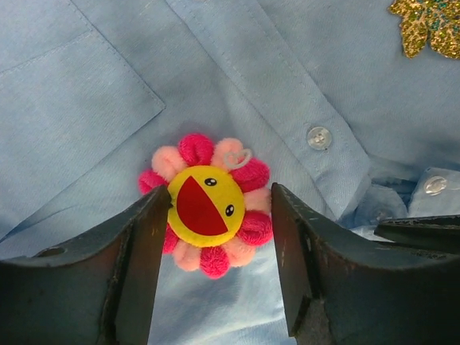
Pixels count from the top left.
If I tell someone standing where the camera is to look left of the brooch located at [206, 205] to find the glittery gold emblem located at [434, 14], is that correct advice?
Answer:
no
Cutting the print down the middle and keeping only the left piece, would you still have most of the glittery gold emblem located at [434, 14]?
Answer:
no
